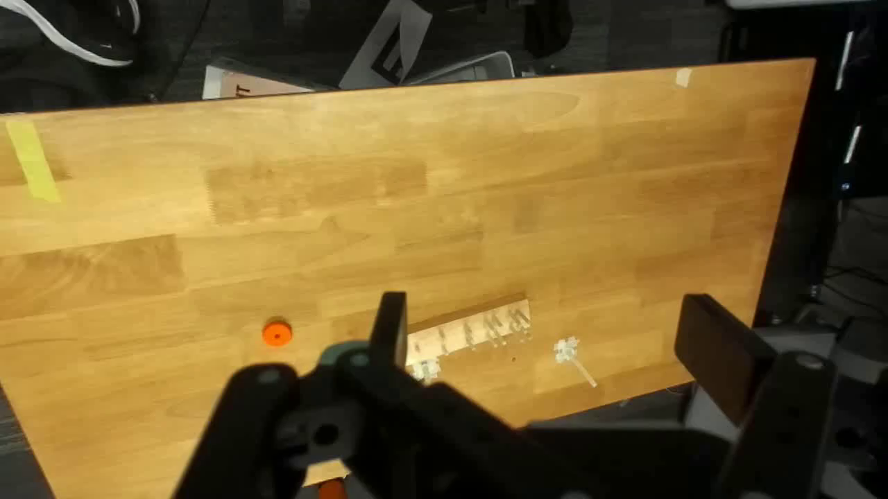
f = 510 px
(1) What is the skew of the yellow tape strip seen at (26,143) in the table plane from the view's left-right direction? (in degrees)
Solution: 88
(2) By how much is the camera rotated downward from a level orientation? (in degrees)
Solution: 62
